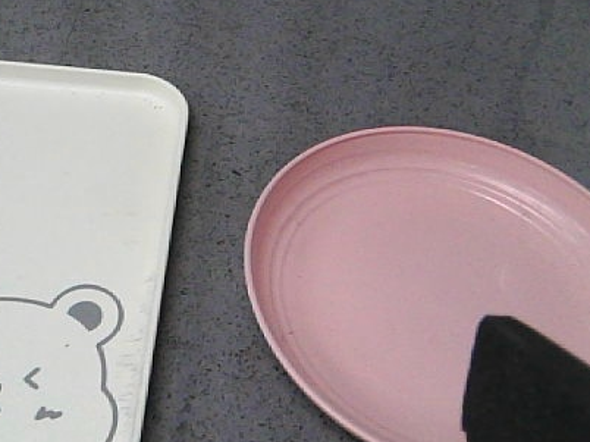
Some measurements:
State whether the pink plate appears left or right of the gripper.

Right.

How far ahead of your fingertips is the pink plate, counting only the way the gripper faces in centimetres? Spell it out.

Twenty-five centimetres.

